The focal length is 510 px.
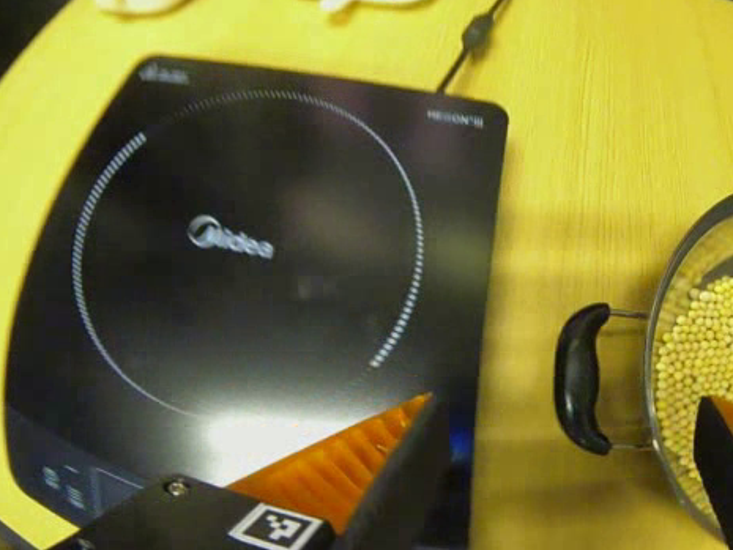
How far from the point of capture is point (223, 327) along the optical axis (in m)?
0.239

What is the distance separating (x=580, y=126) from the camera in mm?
322

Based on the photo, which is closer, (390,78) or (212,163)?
(212,163)

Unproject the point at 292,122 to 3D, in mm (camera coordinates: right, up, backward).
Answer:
(-48, 95, -282)

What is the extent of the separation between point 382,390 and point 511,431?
81 millimetres

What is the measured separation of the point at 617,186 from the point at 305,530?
306mm

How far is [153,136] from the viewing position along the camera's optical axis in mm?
285

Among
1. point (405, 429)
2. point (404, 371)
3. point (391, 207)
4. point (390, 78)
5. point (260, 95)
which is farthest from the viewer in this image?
point (390, 78)

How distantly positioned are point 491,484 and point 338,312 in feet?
0.413

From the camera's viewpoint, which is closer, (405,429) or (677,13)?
(405,429)

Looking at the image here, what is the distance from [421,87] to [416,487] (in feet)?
1.025

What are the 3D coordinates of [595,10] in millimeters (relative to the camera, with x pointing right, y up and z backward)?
(195, 282, -374)

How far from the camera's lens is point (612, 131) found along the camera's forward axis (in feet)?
1.043

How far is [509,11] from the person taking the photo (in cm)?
37.7

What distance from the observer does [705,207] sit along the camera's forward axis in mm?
288

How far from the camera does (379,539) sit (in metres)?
0.099

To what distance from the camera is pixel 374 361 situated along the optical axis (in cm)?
22.8

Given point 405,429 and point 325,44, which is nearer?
point 405,429

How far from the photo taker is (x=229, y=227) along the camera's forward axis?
0.258m

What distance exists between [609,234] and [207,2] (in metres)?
0.438

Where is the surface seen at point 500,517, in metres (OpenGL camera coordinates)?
(0.055, -0.147, -0.235)

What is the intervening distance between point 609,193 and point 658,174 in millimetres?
46

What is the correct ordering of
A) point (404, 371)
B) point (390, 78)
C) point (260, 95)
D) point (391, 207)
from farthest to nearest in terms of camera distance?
point (390, 78) > point (260, 95) > point (391, 207) > point (404, 371)
